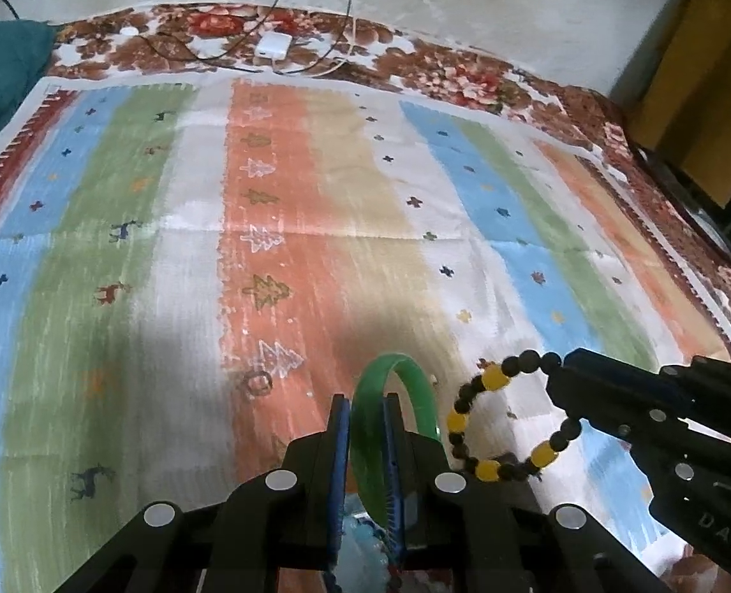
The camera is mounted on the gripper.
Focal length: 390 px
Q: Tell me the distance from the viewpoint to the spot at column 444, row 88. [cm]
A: About 82.6 centimetres from the camera.
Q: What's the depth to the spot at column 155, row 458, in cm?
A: It's roughly 21.6 centimetres from the lens.
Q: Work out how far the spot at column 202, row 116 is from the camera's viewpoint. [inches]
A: 19.7 inches.
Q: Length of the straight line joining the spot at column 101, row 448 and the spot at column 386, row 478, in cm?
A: It's about 22.5 centimetres.
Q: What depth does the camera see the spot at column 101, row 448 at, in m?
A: Maybe 0.206 metres.
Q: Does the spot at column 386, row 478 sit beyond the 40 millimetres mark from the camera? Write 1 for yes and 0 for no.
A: 1
